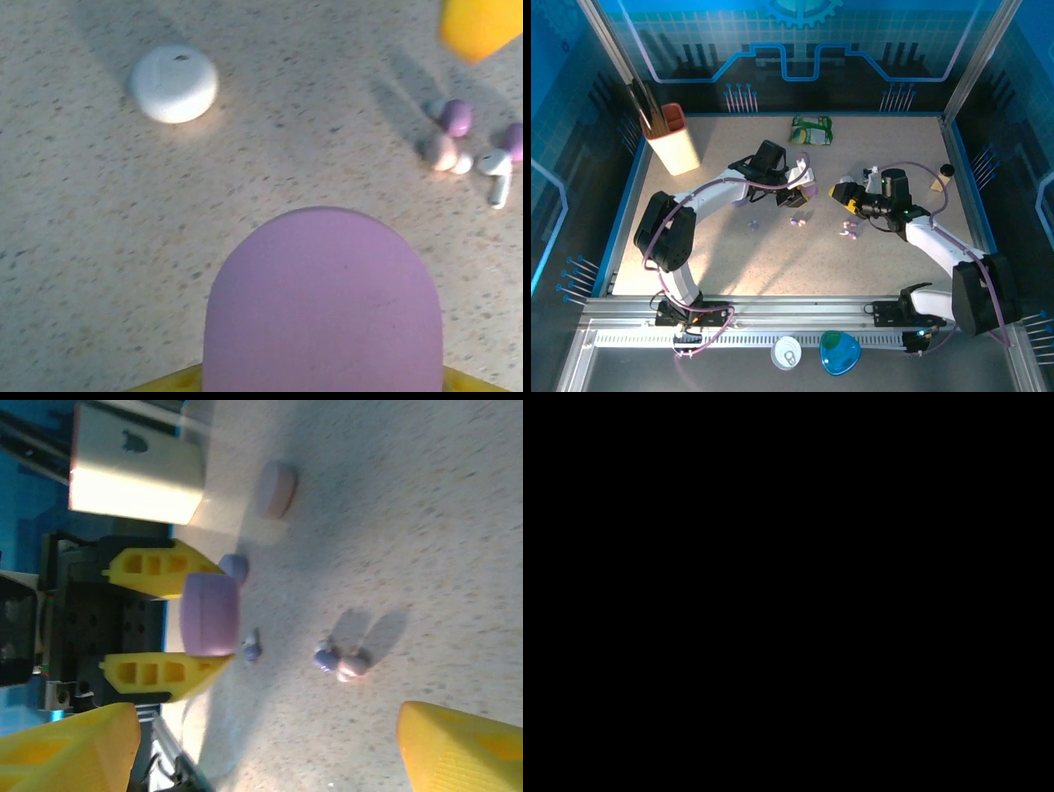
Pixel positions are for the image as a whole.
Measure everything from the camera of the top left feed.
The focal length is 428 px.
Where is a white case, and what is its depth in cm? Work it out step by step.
Pixel: (174, 82)
Edges: (139, 106), (210, 61)
Apparent size = √((210 - 139)² + (106 - 61)²) = 84 px
Actual size ≈ 4.7 cm
Distance from the camera = focal length · actual size / apparent size = 428 · 4.7 / 84 = 23.9 cm
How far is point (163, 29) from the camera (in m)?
0.272
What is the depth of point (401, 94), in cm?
25.4
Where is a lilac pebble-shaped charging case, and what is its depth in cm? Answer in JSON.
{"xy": [324, 345], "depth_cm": 6.7}
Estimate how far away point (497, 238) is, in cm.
22.4
